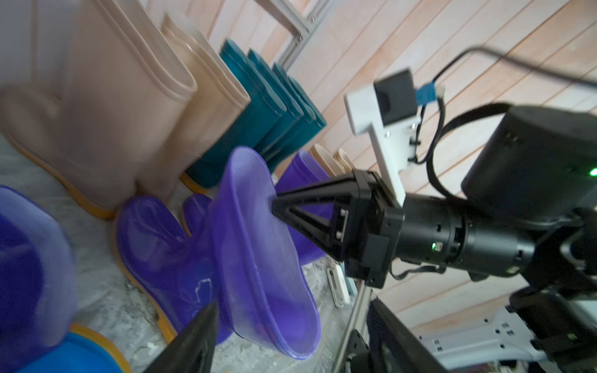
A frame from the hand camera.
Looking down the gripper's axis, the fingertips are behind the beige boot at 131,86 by 17 centimeters.
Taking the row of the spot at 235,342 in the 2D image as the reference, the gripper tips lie above it.
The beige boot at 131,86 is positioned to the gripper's left.
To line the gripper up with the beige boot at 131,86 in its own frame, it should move 16 centimeters to the left and 8 centimeters up.
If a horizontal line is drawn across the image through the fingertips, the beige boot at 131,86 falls above it.
